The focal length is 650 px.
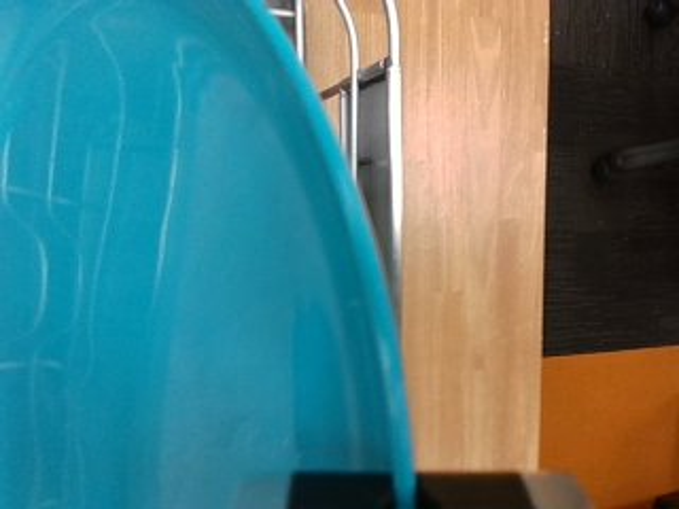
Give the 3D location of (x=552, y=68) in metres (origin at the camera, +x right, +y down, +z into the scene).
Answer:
(0.416, -0.381, 1.344)

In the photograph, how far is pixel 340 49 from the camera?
1.259 feet

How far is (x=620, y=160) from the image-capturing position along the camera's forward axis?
1318 mm

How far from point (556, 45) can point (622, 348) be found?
682 millimetres

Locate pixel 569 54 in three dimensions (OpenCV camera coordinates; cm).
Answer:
(45.5, -41.5, 135.8)

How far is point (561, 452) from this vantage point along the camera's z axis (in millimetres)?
1432

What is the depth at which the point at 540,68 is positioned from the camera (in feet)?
1.434

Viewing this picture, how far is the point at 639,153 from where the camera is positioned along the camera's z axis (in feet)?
4.301

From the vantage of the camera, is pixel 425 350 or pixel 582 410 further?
pixel 582 410

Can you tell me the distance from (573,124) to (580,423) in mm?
652

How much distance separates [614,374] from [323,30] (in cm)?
131.4

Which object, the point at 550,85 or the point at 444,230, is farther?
the point at 550,85

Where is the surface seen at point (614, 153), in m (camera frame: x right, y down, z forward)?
(0.540, -0.205, 1.338)

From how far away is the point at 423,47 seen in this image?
40.4 cm

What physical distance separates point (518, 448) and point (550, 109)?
40.77 inches

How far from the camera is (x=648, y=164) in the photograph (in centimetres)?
132.4

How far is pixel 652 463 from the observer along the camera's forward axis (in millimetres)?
1540

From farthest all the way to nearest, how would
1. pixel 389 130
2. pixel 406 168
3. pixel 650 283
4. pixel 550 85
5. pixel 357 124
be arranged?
1. pixel 650 283
2. pixel 550 85
3. pixel 406 168
4. pixel 357 124
5. pixel 389 130

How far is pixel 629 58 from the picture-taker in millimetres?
1412

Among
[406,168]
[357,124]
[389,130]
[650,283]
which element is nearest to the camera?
[389,130]

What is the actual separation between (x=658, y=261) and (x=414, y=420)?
49.59 inches

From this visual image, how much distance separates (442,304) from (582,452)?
1199mm

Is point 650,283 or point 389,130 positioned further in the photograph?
point 650,283
